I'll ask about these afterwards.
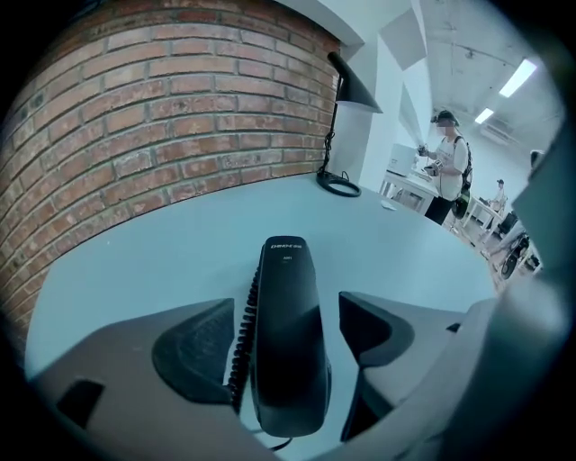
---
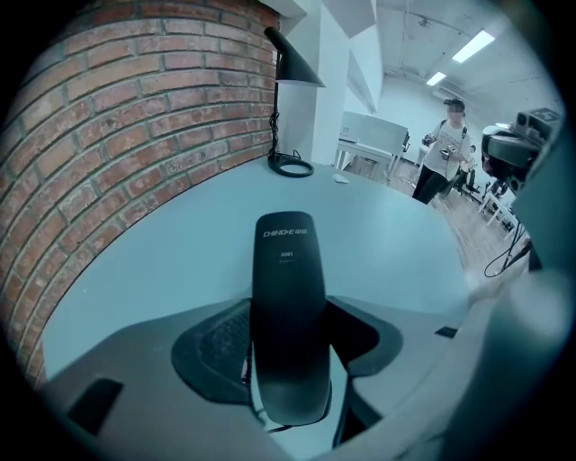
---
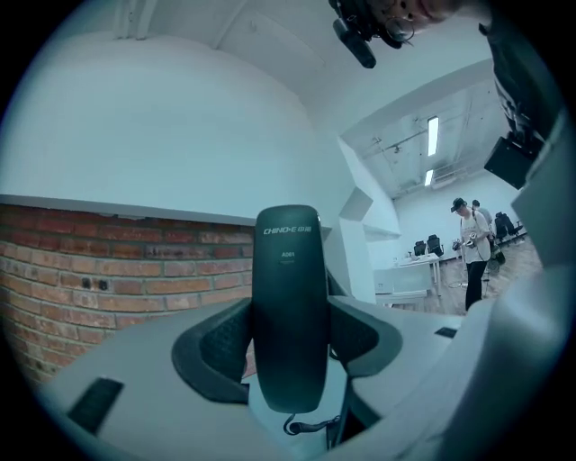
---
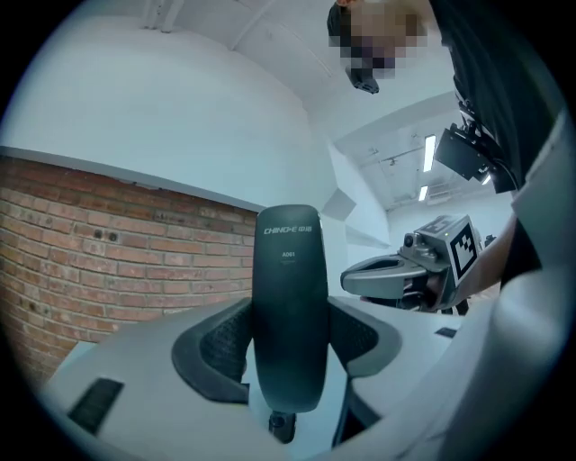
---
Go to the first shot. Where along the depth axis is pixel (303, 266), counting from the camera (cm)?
Roughly 11.7 cm.

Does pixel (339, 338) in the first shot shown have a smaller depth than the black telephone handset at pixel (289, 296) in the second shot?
No.

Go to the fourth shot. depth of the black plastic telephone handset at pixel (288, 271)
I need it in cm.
Roughly 10.0 cm.

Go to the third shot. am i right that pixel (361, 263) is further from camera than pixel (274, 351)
Yes.

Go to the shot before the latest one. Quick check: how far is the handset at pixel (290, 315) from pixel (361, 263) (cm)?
Roughly 93.4 cm.

